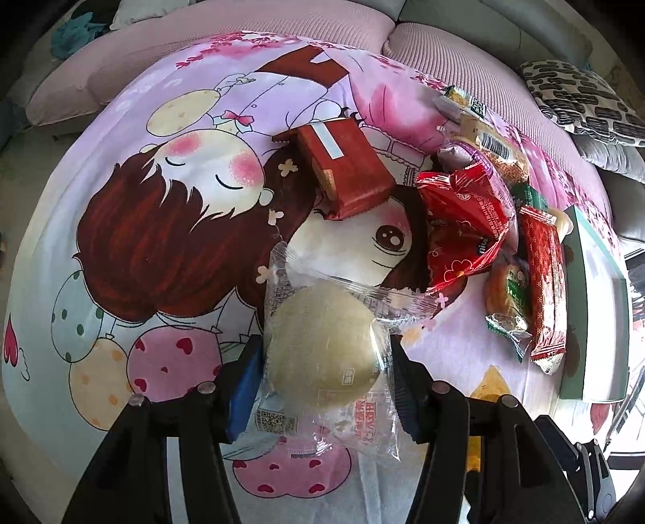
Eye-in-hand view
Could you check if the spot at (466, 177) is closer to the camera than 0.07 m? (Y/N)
N
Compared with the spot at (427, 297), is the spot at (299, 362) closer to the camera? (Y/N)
Y
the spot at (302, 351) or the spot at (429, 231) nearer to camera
spot at (302, 351)
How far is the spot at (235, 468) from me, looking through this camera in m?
0.104
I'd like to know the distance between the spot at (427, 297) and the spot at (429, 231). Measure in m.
0.046
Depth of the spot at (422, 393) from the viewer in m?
0.076
